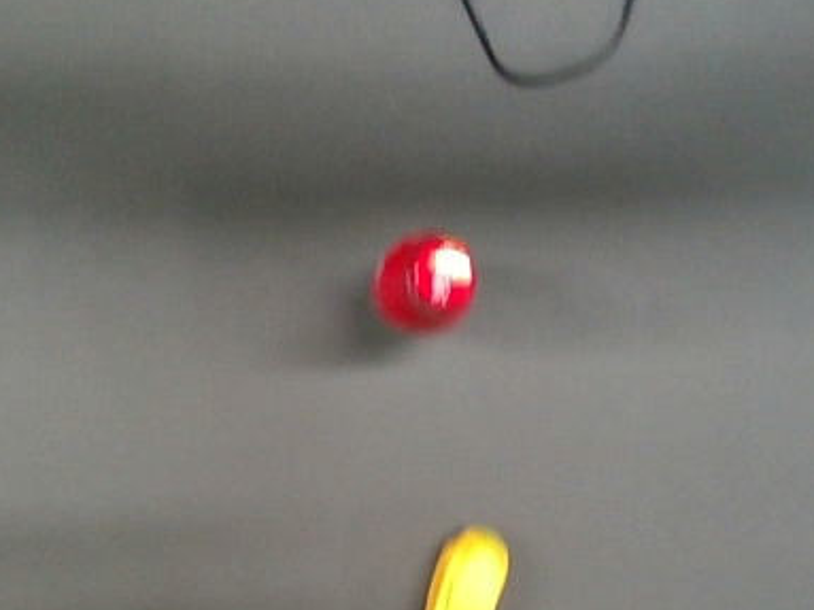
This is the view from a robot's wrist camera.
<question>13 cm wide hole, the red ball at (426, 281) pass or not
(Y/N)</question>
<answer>Y</answer>
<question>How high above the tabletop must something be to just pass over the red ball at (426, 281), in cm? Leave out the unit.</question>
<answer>13.1</answer>
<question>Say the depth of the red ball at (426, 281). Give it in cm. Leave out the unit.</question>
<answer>40.0</answer>
